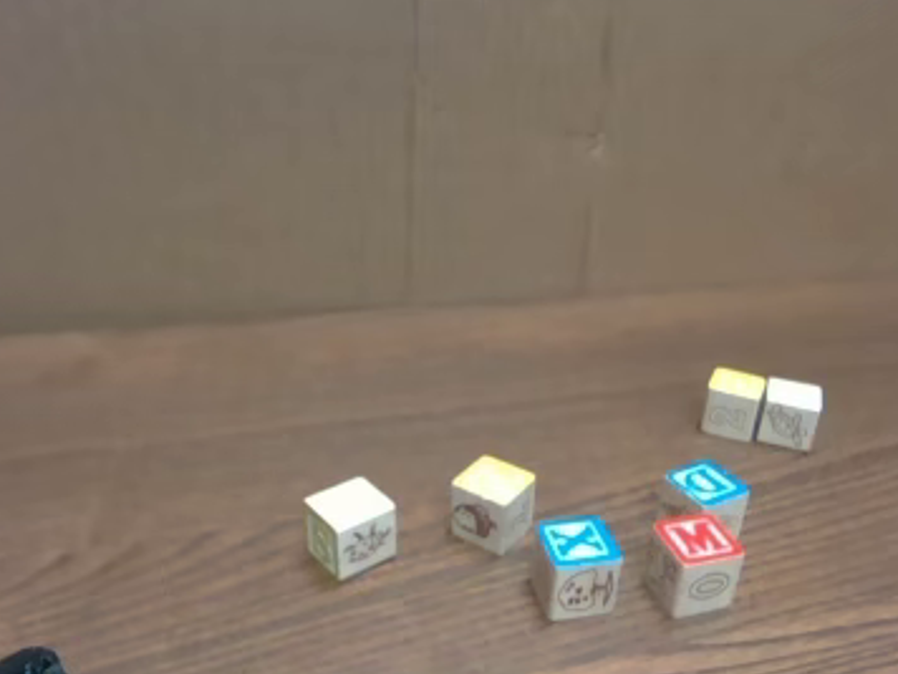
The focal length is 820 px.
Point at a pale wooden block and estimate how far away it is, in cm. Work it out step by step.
Pixel: (346, 508)
Opposite edges: (308, 547), (395, 506)
Span in pixels = √((395 − 308)² + (547 − 506)²) = 96 px
Real span ≈ 4.4 cm
Depth = focal length × real span / span in pixels = 820 × 4.4 / 96 = 37.6 cm
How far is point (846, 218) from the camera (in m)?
0.727
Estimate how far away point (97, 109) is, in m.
0.516
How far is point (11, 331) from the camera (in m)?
0.562
